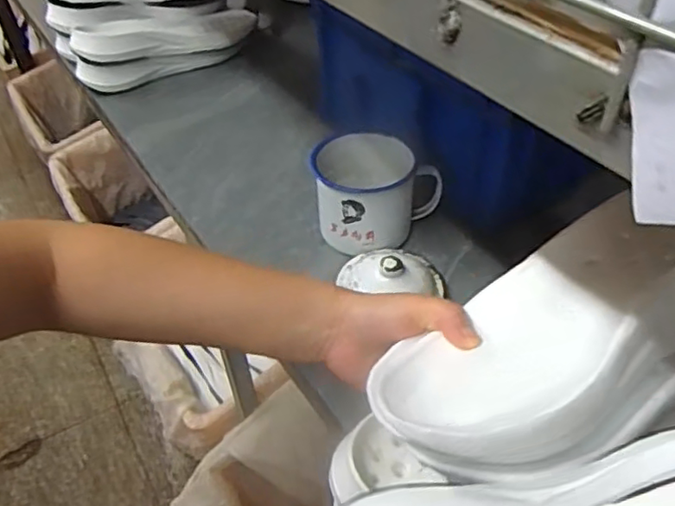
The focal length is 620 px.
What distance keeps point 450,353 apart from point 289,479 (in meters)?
0.59

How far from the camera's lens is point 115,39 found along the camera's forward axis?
88.4 centimetres

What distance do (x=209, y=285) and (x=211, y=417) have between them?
67.4 cm

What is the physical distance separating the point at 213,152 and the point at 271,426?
1.364 feet

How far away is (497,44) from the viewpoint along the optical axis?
19.4cm

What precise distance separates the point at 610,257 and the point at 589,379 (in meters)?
0.11

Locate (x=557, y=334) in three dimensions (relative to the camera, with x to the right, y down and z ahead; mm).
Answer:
(128, 48, 362)

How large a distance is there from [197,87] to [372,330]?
0.66 meters

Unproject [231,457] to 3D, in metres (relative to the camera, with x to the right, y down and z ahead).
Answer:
(-0.161, 0.309, 0.939)

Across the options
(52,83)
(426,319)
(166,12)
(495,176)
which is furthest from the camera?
(52,83)

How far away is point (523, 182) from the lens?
2.031ft

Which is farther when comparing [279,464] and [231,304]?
[279,464]

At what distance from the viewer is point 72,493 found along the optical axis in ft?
4.85

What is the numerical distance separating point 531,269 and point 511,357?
0.230ft

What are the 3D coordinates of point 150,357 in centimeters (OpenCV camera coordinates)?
(-34.9, 19.6, 116.2)

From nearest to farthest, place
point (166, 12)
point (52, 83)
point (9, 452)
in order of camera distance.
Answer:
point (166, 12), point (9, 452), point (52, 83)

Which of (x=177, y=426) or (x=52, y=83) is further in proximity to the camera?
(x=52, y=83)

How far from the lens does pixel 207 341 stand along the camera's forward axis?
431 millimetres

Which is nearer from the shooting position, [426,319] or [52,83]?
[426,319]

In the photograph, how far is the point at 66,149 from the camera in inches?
63.91

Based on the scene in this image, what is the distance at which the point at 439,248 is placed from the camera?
0.67 metres

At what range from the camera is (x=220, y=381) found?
116.5 centimetres

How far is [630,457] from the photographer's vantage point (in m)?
0.33
